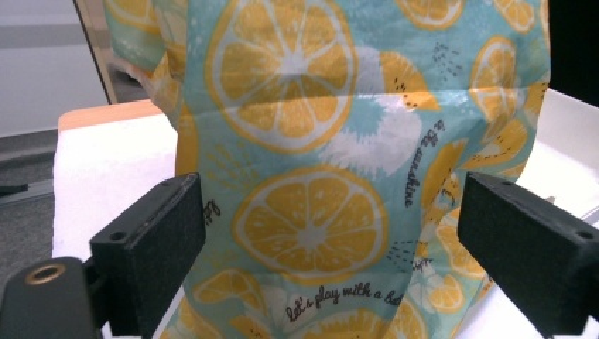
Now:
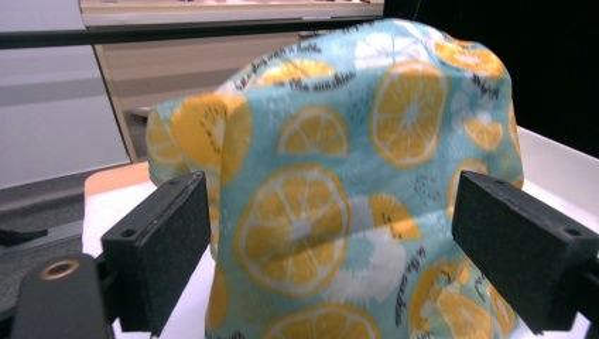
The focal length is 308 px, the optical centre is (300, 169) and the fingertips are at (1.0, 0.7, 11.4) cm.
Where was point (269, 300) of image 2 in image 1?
[250, 154]
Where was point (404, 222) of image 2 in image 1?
[420, 93]
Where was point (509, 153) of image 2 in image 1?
[539, 42]
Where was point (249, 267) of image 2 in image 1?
[225, 107]
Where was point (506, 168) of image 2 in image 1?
[534, 62]
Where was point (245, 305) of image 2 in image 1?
[219, 162]
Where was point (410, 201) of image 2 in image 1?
[428, 70]
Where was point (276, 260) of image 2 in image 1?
[261, 101]
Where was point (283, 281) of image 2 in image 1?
[269, 130]
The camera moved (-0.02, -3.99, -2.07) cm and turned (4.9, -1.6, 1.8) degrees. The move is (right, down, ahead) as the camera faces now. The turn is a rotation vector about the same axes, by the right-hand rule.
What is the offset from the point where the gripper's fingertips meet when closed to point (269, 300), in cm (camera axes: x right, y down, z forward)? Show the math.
In image 1: (250, 154)
Lens distortion: small
With the camera's turn undone = (250, 154) rotated by (-4.9, 1.6, -1.8) degrees = (259, 182)
Shift in y = 182 - 300 = -118 px
Pixels from centre = 182 - 169 = 13 px
Depth = (focal length × move down - pixels from centre × move ahead) / shift = (308 × (-3.99) - 13 × (-2.07)) / (-118) = (-1228.92 - (-26.91)) / (-118) = -1202.01 / (-118) = 10.2 cm
Right of the camera = (x - centre x) × depth / focal length = (269 - 300) × 10.2 / 308 = -1.0 cm
Down from the camera = (y - centre y) × depth / focal length = (300 - 169) × 10.2 / 308 = 4.3 cm
Offset = (right, down, depth) - fingertips = (-1.0, 4.3, 10.2) - (1.0, 0.7, 11.4) = (-2.0, 3.6, -1.2) cm
Between the fingers? no
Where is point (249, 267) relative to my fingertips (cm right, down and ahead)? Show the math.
In image 1: (225, 107)
Lens distortion: small
With the camera's turn undone = (225, 107) rotated by (-4.9, 1.6, -1.8) degrees = (234, 137)
Shift in y = 137 - 267 = -130 px
Pixels from centre = 137 - 169 = -32 px
Depth = (focal length × move down - pixels from centre × move ahead) / shift = (308 × (-3.99) - (-32) × (-2.07)) / (-130) = (-1228.92 - 66.24) / (-130) = -1295.16 / (-130) = 10.0 cm
Right of the camera = (x - centre x) × depth / focal length = (249 - 300) × 10.0 / 308 = -1.7 cm
Down from the camera = (y - centre y) × depth / focal length = (267 - 169) × 10.0 / 308 = 3.2 cm
Offset = (right, down, depth) - fingertips = (-1.7, 3.2, 10.0) - (1.0, 0.7, 11.4) = (-2.7, 2.5, -1.4) cm
Between the fingers? no
